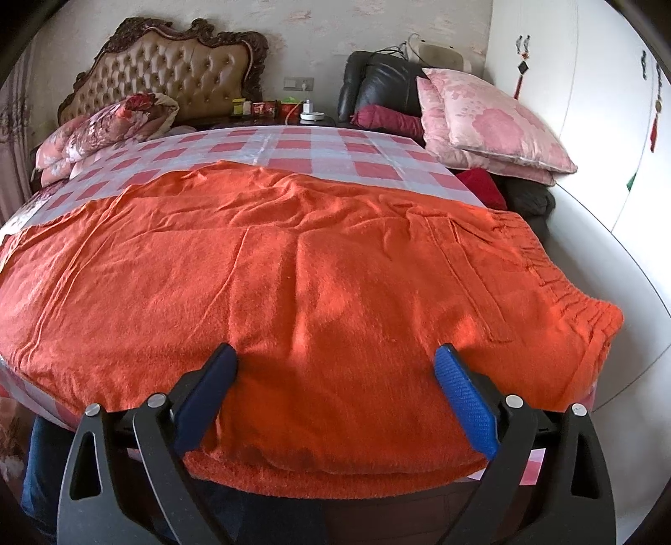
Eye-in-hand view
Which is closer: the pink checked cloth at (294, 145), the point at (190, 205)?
the point at (190, 205)
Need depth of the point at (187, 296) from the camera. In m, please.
0.125 m
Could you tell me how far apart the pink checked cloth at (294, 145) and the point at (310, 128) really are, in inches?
5.9 in
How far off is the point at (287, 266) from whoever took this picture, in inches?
5.5 in
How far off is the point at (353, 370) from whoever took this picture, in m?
0.104 m
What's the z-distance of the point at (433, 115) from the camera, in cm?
77.7 cm
